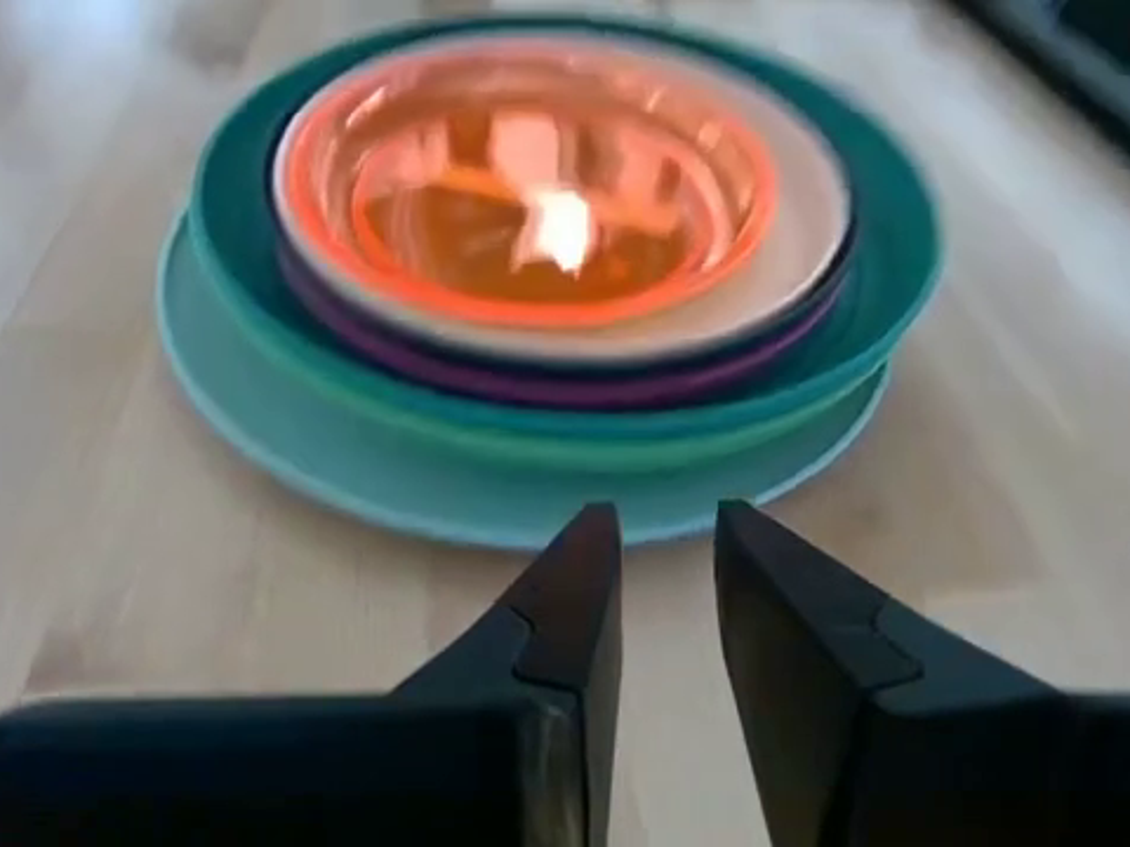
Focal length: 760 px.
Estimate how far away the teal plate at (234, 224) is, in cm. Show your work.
True span ≈ 23.5 cm
Edges: (191, 235), (938, 229)
Span in the image = √((938 - 191)² + (235 - 229)²) = 747 px
Depth = focal length · true span / span in the image = 760 · 23.5 / 747 = 23.9 cm
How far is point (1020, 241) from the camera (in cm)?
34.9
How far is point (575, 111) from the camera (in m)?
0.281
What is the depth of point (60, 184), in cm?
30.8
